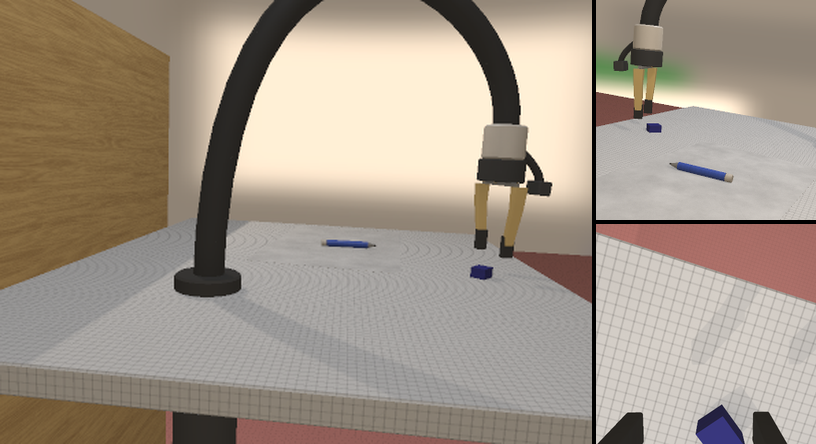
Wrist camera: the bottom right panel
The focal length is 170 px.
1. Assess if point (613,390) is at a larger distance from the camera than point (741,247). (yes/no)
No.
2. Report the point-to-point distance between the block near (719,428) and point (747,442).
Best guess: 1.5 inches.
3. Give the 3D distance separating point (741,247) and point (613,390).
About 34.2 inches.
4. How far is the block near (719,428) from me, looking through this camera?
4.9 inches.
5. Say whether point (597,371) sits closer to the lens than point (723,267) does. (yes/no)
Yes.
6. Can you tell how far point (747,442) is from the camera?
Approximately 5.6 inches.
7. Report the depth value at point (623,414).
Its depth is about 5.7 inches.
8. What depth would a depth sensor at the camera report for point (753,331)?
5.2 inches or so.
